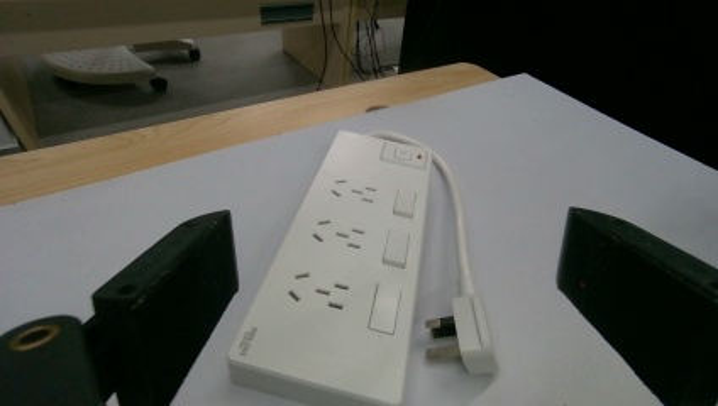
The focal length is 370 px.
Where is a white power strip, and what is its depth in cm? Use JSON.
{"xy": [320, 349], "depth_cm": 18.0}
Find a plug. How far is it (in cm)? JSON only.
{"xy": [464, 325], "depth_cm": 19.1}
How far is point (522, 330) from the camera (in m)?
0.23
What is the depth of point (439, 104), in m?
0.43
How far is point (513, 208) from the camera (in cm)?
31.3
